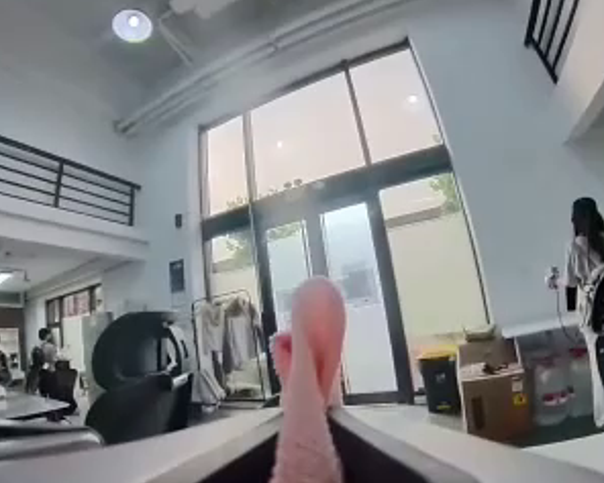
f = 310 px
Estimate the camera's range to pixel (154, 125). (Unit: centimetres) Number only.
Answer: 506
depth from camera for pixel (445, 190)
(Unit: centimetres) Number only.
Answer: 323
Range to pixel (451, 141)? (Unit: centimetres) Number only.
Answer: 306
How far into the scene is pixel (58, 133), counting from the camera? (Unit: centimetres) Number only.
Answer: 387
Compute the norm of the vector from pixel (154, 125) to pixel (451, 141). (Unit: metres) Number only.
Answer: 4.79
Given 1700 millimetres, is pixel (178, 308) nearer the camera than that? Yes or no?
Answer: No.
